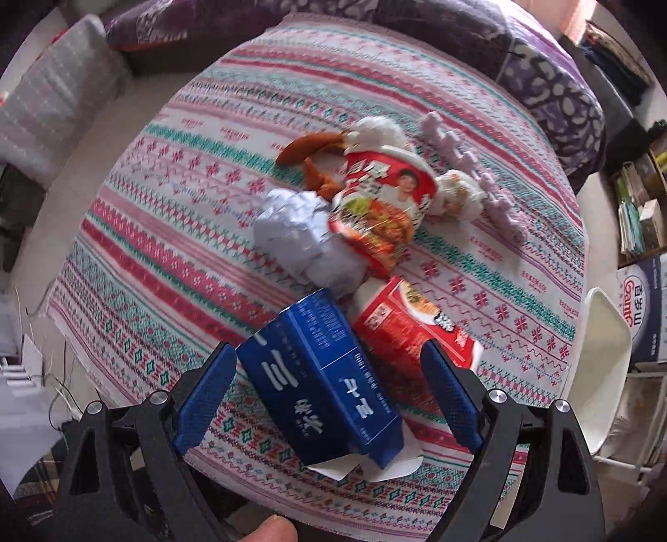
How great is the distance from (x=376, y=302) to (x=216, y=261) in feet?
0.44

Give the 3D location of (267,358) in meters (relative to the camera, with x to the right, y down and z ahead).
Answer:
(-0.039, 0.053, 0.157)

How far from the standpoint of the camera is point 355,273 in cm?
17.2

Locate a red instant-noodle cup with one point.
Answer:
[382, 199]

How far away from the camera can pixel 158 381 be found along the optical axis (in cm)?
18.0

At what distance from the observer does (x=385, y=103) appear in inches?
9.54

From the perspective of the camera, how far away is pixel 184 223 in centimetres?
21.1

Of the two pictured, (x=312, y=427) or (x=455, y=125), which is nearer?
(x=312, y=427)

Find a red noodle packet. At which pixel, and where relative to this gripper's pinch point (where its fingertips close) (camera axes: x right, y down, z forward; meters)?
(413,325), offset (0.054, -0.003, 0.025)

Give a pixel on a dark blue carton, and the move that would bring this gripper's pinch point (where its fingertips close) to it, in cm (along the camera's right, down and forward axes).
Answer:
(321,379), offset (-0.4, 2.7, 1.4)

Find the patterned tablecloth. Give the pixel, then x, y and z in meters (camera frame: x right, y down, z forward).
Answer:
(175, 233), at (-0.144, -0.040, 0.209)

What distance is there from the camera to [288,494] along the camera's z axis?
0.16 m

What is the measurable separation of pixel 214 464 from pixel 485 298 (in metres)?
0.28

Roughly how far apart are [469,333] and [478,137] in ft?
0.74

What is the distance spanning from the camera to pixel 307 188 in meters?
0.21

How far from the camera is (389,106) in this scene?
0.24 m

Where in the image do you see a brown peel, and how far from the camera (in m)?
[313, 145], 0.209 m

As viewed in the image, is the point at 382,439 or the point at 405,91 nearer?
the point at 382,439

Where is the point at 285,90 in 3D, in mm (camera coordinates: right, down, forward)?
(-51, -222, 246)

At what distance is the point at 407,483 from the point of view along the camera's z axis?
0.17 metres

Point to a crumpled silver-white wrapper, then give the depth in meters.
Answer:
(300, 236), 0.162 meters

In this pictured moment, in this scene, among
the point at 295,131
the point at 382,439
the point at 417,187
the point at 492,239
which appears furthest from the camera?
the point at 295,131

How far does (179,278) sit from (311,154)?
162mm
